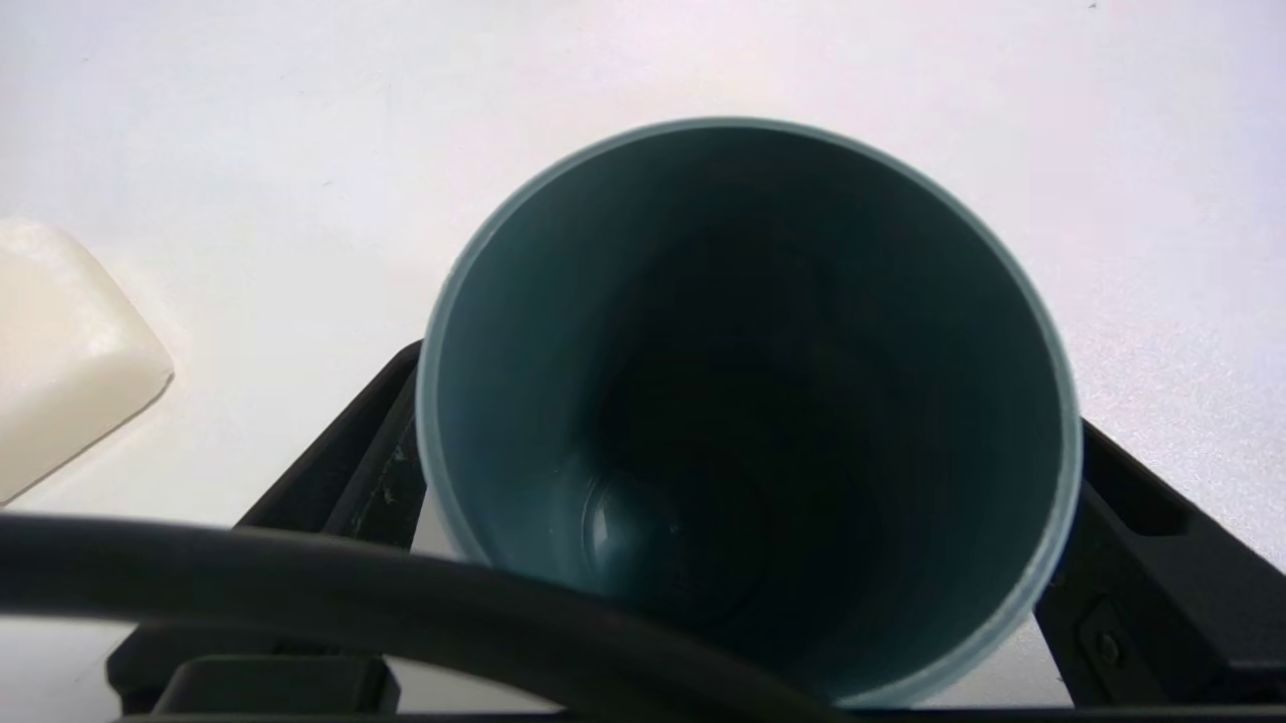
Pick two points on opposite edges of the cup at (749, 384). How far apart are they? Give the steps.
True size ≈ 7.2 cm
Endpoints: (453, 269), (1072, 510)
Size in the image = √((1072 − 453)² + (510 − 269)²) = 664 px
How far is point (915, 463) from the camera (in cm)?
9.9
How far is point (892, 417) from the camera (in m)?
0.10
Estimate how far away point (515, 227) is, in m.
0.08
